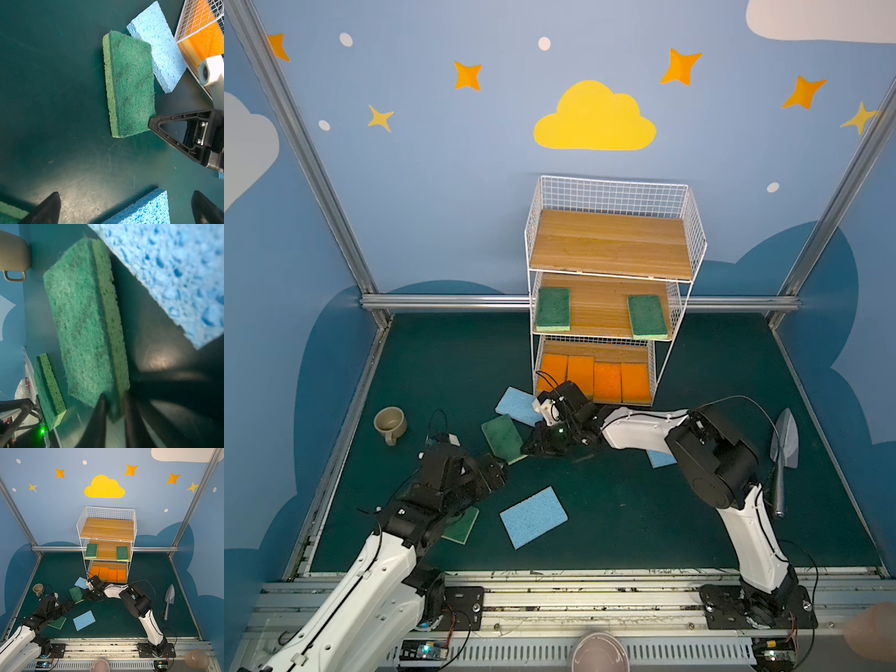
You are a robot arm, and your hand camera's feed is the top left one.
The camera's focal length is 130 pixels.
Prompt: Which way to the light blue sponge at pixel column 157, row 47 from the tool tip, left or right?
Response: right

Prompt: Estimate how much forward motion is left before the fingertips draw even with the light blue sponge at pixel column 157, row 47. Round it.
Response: 16cm

